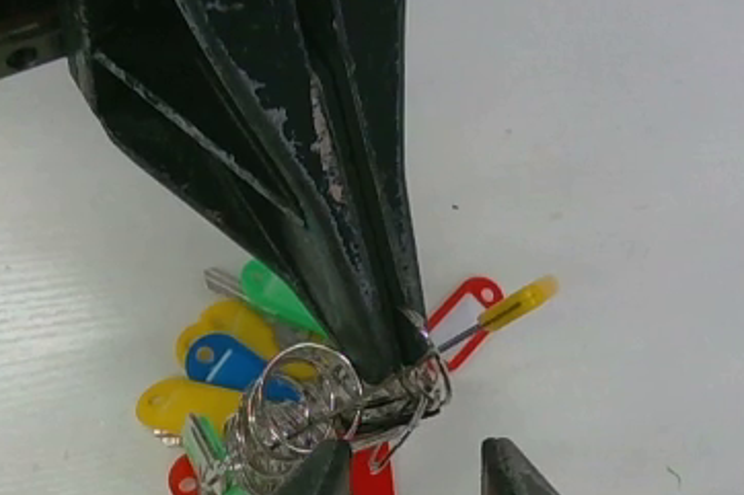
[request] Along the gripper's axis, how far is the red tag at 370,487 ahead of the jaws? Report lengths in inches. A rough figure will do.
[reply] 3 in
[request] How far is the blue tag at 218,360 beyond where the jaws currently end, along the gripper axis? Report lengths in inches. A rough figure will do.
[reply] 4 in
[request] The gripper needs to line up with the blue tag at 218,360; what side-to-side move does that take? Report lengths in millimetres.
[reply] left 72 mm
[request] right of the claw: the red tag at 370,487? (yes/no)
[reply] no
